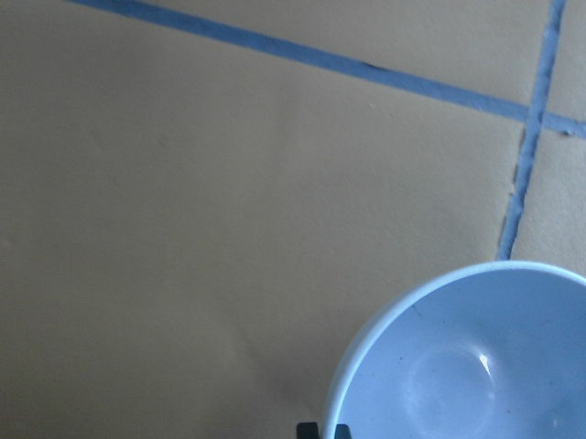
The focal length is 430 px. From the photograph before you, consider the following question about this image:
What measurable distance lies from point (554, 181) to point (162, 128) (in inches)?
8.82

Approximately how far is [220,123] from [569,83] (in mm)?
207

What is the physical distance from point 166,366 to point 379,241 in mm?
131

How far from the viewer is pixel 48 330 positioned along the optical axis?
21.5 centimetres

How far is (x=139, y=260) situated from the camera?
0.221 metres

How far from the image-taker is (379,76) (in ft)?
0.778

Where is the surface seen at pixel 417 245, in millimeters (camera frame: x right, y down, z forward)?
(69, 13, 237)

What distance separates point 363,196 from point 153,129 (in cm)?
11.8

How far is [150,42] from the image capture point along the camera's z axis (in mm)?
225

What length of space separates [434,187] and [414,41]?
83mm

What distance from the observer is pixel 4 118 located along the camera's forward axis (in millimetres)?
216

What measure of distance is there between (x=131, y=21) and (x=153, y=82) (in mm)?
35

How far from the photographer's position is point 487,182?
0.802 ft

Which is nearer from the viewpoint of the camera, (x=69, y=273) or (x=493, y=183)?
(x=69, y=273)

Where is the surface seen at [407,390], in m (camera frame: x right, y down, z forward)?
(0.054, 0.079, 0.200)

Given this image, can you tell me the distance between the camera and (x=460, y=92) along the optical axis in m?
0.243

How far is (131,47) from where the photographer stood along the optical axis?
0.734ft

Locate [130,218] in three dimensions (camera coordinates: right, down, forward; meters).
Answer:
(-0.084, -0.002, 0.221)

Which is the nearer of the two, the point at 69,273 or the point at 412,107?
the point at 69,273

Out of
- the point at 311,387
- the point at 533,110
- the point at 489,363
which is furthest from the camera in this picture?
the point at 533,110

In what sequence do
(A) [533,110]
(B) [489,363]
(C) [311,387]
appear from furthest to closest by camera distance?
(A) [533,110]
(C) [311,387]
(B) [489,363]

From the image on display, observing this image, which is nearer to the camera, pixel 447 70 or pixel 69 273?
pixel 69 273

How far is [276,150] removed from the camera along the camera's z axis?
0.754ft
